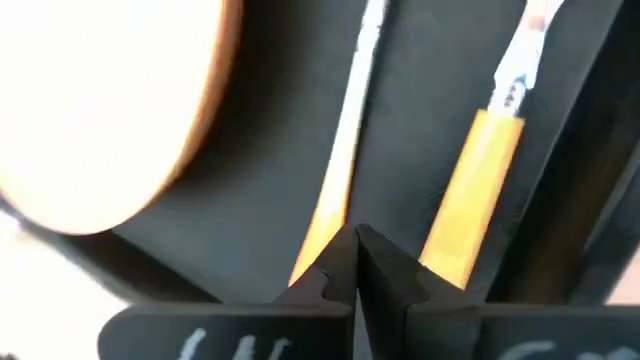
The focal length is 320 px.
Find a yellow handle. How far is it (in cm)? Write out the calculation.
Pixel: (458, 228)
Edge pixels: (448, 187), (494, 204)
Apparent size = sqrt((494 - 448)^2 + (204 - 187)^2) = 49 px
Real size ≈ 1.5 cm
Distance = focal length * real size / apparent size = 320 * 1.5 / 49 = 9.8 cm
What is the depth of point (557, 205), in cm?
9.6
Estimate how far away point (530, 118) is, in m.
0.10
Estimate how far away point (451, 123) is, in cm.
10.9
